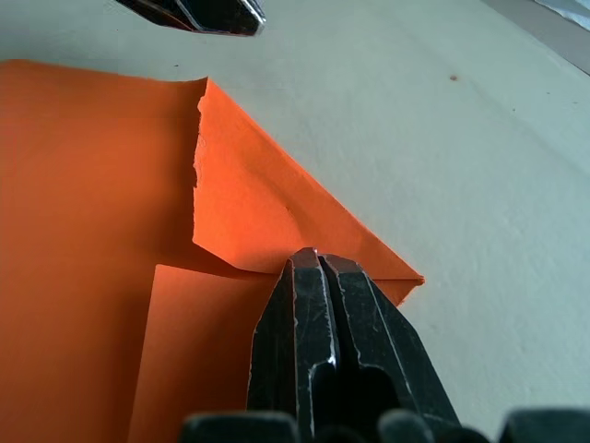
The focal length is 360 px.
In this image, the depth of point (x=536, y=335) is roughly 10.8 cm.
The camera is separated from point (x=521, y=329) by 10.8 cm.
The image puts point (x=336, y=254) at a depth of 10.9 cm.
Looking through the camera, point (x=475, y=125) is about 14.8 cm away.
